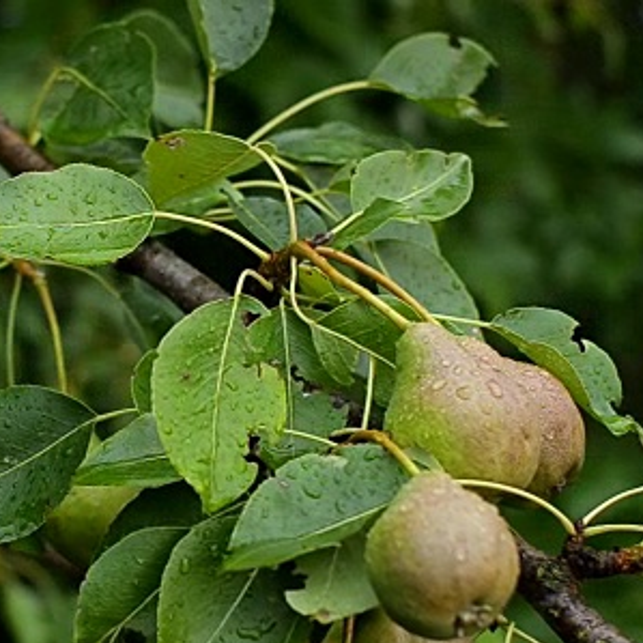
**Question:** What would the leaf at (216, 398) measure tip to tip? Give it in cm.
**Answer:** 6.0 centimeters

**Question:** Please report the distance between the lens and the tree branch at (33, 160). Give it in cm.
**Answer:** 100.2 centimeters

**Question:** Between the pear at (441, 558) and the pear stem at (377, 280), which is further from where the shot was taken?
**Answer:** the pear stem

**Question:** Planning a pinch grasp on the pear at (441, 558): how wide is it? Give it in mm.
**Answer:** 44 millimeters

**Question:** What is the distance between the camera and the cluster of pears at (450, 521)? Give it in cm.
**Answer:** 70.3 centimeters

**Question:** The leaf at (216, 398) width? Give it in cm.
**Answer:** 3.8 centimeters

